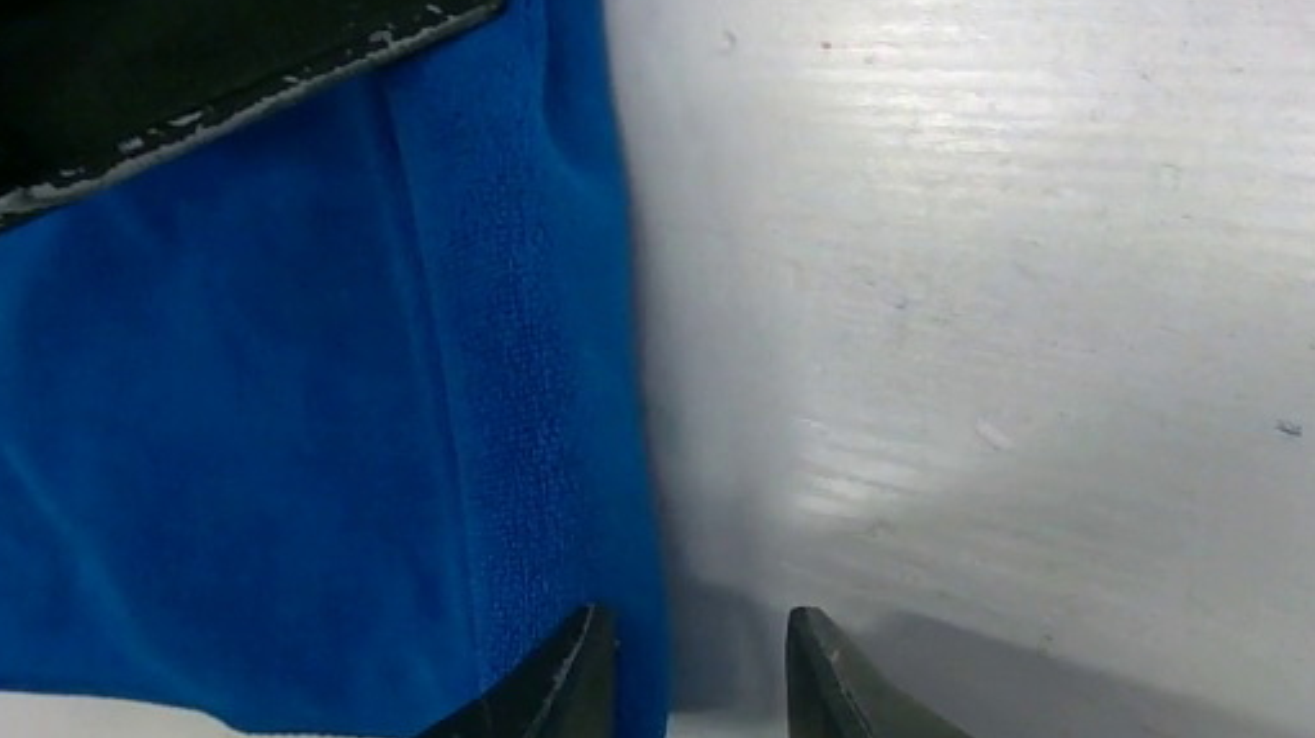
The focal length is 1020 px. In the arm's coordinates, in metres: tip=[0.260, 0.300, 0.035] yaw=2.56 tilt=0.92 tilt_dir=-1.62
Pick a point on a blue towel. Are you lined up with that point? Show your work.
Blue towel: pixel (279, 417)
Going straight down, the gripper lands at: (780, 602)
Gap right in the picture ≈ -0.104 m
Gap up in the picture ≈ 0.030 m
Picture right, in the arm's axes = (cos(yaw), sin(yaw)) = (cos(2.56), sin(2.56)) = (-0.836, 0.549)
Picture up, in the arm's axes = (-sin(yaw), cos(yaw)) = (-0.549, -0.836)
Move = gap right · picture right + gap up · picture up = -0.104 · (-0.836, 0.549) + 0.030 · (-0.549, -0.836) = (0.070, -0.082) m
New position = tip + move = (0.260, 0.300) + (0.070, -0.082) = (0.330, 0.218) m
Length of the move = √(0.070² + (-0.082)²) = 0.108 m
Lined up (within 0.02 m)? 0.108 ≥ 0.02, so no
